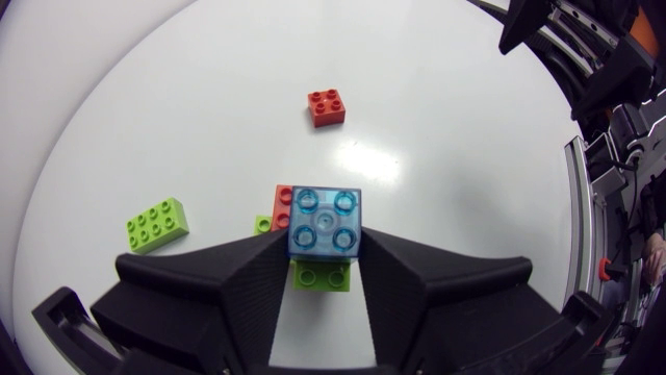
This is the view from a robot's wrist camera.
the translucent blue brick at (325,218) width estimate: 3.0 cm
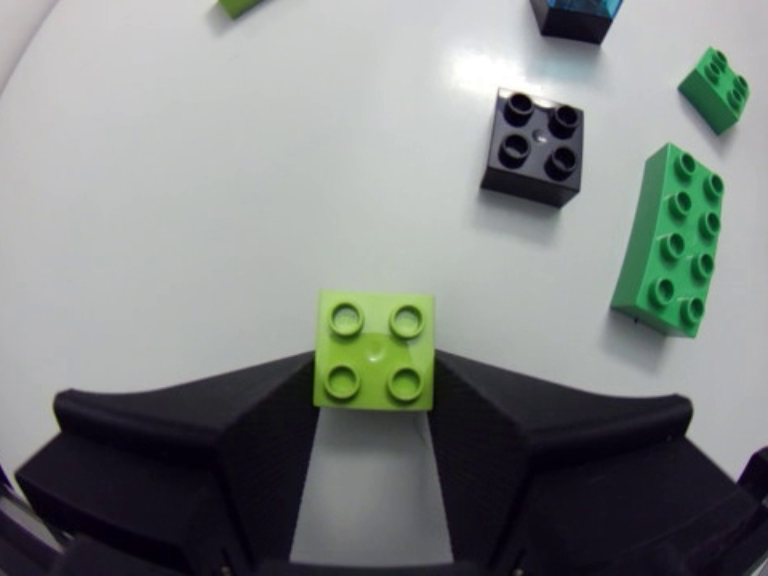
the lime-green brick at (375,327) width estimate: 3.0 cm
